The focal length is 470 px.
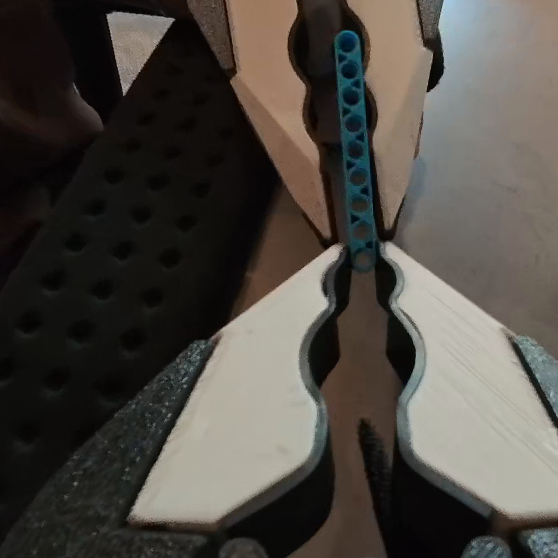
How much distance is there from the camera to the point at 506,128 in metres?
0.280

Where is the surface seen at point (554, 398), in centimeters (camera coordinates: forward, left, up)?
(7.2, -4.8, -2.0)

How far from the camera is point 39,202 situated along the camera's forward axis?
0.337 metres

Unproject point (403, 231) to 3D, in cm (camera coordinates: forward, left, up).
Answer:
(25.2, -7.3, 2.7)

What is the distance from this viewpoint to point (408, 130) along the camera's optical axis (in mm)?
150

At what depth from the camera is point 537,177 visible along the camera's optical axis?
257 mm

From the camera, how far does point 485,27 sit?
1.089 feet

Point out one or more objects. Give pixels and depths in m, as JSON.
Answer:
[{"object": "grey table", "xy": [508, 158], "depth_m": 0.267}, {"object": "black perforated chair", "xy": [98, 281], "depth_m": 0.236}]

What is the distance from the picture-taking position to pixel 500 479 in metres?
0.062

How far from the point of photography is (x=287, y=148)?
0.153 metres

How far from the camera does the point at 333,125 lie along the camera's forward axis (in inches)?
9.30
